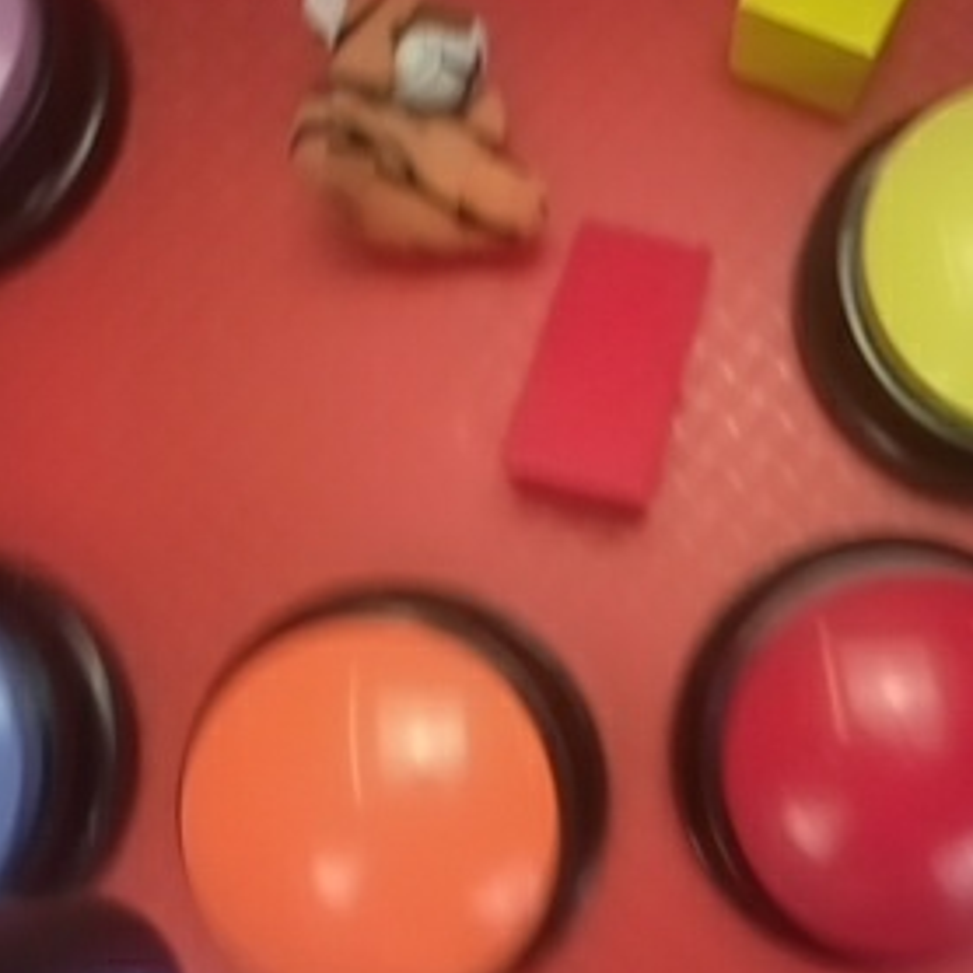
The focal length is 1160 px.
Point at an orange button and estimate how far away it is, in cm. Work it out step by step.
Pixel: (372, 813)
Endpoints: (180, 820), (558, 820)
Size in pixels = 558 - 180 = 378 px
True size ~ 7.2 cm
Depth = focal length * true size / size in pixels = 1160 * 7.2 / 378 = 22.1 cm
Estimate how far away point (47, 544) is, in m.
0.247
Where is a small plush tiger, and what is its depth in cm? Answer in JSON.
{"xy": [407, 120], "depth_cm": 22.5}
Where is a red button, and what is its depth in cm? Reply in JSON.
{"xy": [897, 761], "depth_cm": 21.1}
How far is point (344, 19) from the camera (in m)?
0.224
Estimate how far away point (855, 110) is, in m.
0.255
